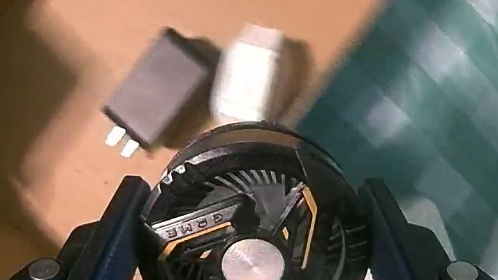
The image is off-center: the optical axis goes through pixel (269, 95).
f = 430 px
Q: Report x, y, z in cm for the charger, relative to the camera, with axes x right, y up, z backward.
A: (0.0, 0.7, -21.9)
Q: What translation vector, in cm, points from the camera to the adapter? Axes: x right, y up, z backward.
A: (-5.2, -0.4, -23.4)
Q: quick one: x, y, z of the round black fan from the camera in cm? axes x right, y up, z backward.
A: (0.0, -3.8, -10.0)
